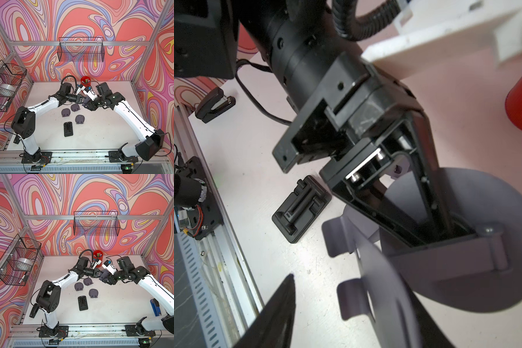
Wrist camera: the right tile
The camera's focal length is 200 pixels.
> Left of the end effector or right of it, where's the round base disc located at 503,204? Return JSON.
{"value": "right"}
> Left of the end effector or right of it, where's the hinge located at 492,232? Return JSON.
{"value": "right"}
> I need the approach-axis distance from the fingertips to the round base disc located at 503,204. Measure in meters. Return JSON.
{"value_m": 0.02}
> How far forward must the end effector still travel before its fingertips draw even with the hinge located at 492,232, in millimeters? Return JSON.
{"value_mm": 10}
